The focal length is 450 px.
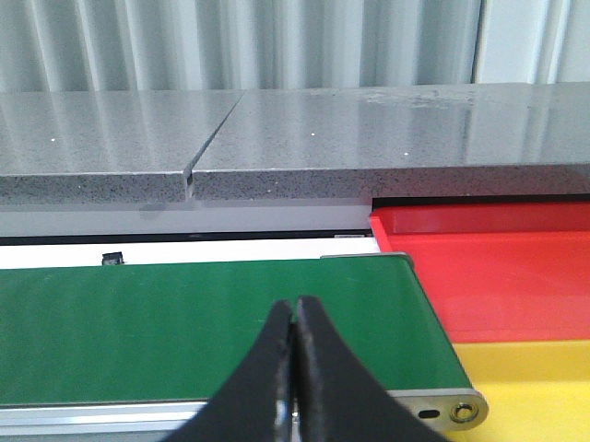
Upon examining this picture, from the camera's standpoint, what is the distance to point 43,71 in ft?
3.495

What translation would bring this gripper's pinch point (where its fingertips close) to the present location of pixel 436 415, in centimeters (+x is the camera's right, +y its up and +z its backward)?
(7.6, -8.1, -13.5)

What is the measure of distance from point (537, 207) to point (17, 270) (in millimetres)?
554

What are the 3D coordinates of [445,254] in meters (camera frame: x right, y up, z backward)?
(0.176, -0.051, -0.523)

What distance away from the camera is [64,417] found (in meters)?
0.252

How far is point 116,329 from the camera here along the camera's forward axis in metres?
0.310

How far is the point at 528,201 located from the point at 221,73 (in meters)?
0.778

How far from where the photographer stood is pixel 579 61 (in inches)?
40.37

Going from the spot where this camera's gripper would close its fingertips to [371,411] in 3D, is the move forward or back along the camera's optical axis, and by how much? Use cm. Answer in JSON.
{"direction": "back", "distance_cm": 5.0}

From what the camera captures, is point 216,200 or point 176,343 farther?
point 216,200

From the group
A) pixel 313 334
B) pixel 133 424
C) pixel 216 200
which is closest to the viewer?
pixel 313 334

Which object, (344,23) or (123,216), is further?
(344,23)

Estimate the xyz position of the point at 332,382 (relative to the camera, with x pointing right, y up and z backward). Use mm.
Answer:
(7, -28, -75)

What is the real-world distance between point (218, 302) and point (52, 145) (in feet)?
1.454

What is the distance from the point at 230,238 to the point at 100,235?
0.163m

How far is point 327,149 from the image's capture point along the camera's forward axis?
0.596m

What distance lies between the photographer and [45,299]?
0.344m

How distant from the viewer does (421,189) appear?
0.533m

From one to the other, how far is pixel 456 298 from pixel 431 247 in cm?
10.3

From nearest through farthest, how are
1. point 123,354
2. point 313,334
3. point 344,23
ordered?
point 313,334, point 123,354, point 344,23

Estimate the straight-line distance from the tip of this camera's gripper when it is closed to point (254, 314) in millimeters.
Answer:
211

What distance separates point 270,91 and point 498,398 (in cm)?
82.7

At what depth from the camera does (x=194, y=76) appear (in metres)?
1.061

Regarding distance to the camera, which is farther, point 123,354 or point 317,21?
point 317,21

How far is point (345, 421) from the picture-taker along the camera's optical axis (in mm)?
64

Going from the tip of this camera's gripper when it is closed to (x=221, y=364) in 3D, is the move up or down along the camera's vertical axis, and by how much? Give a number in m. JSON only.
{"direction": "down", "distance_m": 0.062}

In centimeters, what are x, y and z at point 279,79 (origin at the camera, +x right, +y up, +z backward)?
(-3.0, 31.1, -108.3)
